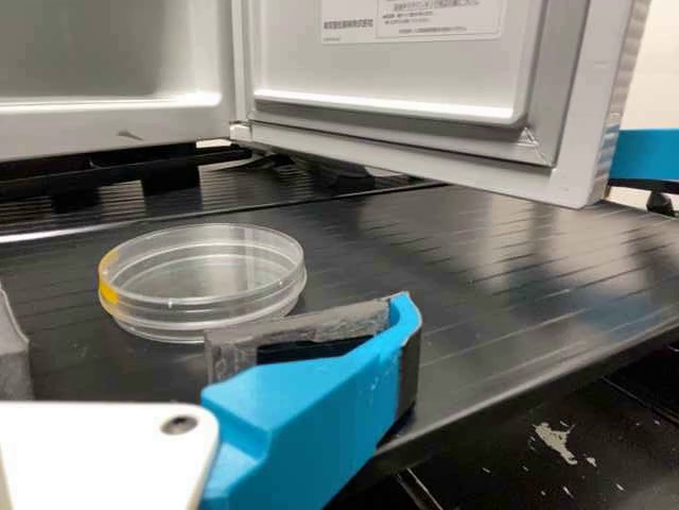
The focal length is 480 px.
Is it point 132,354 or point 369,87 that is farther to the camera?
point 369,87

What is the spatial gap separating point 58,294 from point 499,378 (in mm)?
204

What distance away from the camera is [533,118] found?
0.831 ft

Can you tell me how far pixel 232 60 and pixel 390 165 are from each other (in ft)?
0.707

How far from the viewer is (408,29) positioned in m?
0.301

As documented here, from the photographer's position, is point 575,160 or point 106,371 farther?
point 575,160

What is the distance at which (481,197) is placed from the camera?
42.4cm

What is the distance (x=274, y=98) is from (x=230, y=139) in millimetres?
99

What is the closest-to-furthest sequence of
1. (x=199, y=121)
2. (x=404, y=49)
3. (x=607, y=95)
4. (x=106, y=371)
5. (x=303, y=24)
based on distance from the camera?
(x=106, y=371), (x=607, y=95), (x=404, y=49), (x=303, y=24), (x=199, y=121)

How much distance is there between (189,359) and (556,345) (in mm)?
146

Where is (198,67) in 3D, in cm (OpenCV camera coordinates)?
(-13.3, -17.9, 46.7)

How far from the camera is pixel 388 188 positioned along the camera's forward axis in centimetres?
45.3

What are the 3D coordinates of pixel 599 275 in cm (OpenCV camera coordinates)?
(14.5, 1.3, 26.3)

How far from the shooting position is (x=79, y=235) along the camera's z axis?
1.025ft

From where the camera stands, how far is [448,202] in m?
0.403

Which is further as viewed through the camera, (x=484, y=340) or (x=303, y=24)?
(x=303, y=24)

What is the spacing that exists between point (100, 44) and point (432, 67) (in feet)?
1.454

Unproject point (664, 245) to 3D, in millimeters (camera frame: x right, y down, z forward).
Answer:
(213, -3, 310)

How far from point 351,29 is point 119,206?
222 mm

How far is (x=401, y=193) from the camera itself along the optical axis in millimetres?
433

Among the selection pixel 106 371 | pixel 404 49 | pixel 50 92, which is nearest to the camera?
pixel 106 371

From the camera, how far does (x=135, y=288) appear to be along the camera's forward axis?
22.5 centimetres

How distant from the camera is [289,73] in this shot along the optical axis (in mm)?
402
